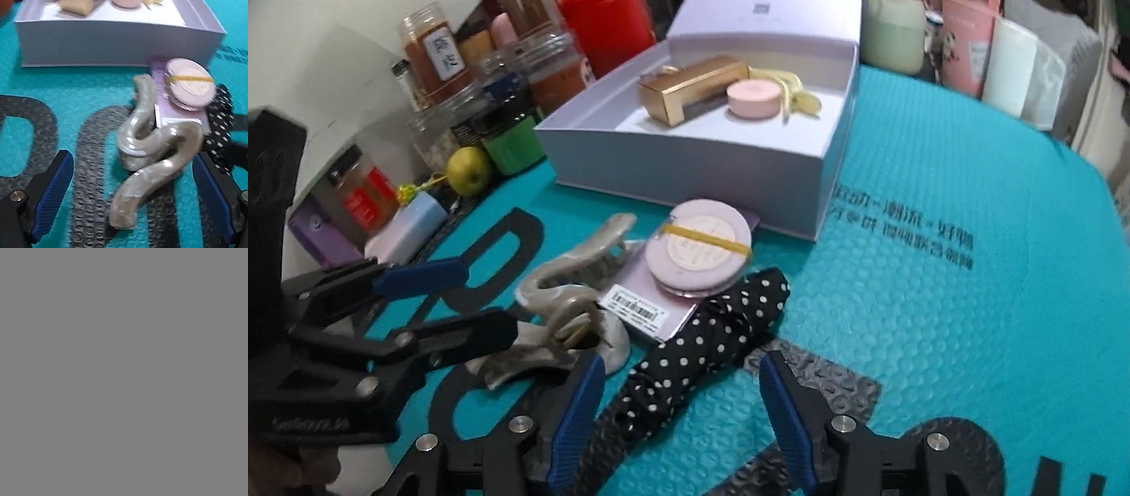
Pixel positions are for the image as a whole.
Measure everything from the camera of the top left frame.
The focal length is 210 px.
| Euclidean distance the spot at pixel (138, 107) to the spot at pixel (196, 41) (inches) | 4 |
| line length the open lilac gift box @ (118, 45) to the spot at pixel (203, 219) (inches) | 7 |
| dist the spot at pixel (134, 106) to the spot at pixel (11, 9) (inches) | 9 |
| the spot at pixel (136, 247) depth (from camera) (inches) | 5 |
